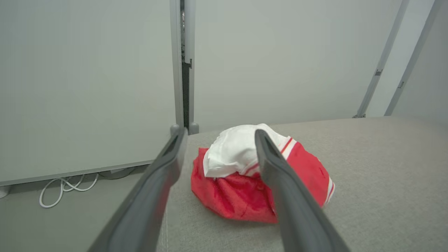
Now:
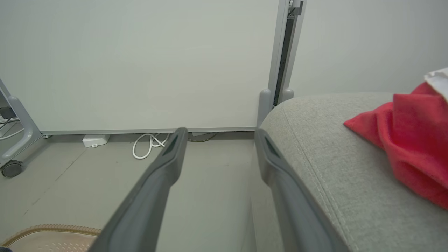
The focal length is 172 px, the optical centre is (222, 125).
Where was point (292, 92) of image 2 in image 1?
[197, 125]
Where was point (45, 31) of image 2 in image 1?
out of view
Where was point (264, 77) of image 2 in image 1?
[171, 114]
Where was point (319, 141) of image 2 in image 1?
hidden
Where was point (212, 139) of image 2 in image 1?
[132, 173]
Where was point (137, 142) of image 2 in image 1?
[45, 189]
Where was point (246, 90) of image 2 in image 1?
[157, 126]
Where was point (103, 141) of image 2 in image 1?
[2, 194]
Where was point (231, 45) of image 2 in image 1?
[135, 91]
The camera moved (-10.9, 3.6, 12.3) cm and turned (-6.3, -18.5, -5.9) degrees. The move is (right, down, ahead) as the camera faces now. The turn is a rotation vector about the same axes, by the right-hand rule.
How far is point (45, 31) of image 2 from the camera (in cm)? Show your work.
In image 1: out of view, so can't triangulate
Depth by eye ≈ 49.4 cm
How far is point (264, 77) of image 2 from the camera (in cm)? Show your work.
In image 1: (171, 114)
Lens distortion: small
Corrected for the turn = (171, 114) rotated by (6.3, 18.5, 5.9) degrees = (230, 93)
Parallax in x = 230 − 264 = -34 px
Pixels from centre = 230 − 222 = 8 px
Depth = (focal length × move right − pixels from centre × move ahead) / parallax = (172 × (-10.9) − 8 × 12.3) / (-34) = (-1874.8 − 98.4) / (-34) = -1973.2 / (-34) = 58.0 cm
